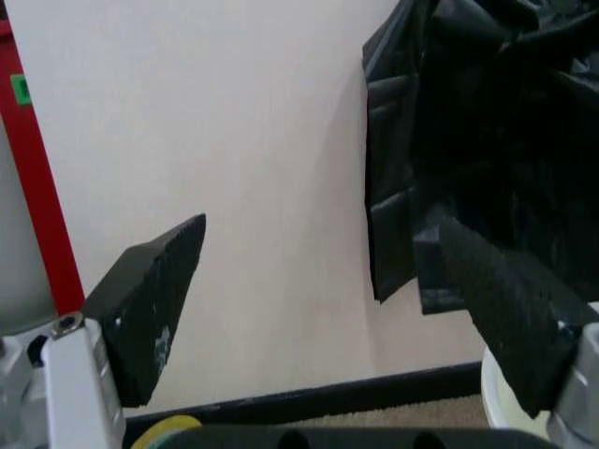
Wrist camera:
For this image, determine the depth of the point at (x=355, y=157).
a: 47.9 centimeters b: 69.7 centimeters
-> a: 47.9 centimeters
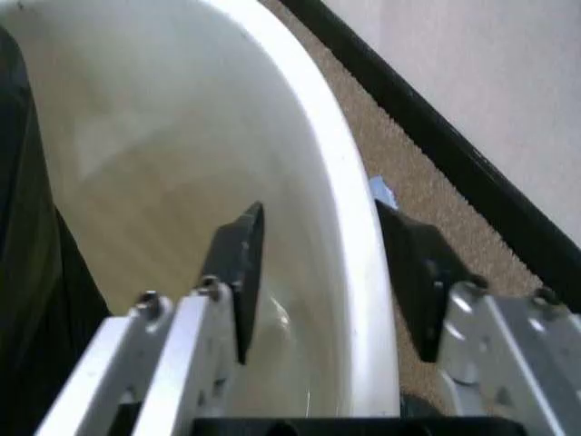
For this image, determine the depth of the point at (x=411, y=107).
a: 74.3 centimeters b: 9.0 centimeters c: 18.2 centimeters d: 36.7 centimeters
-> d: 36.7 centimeters
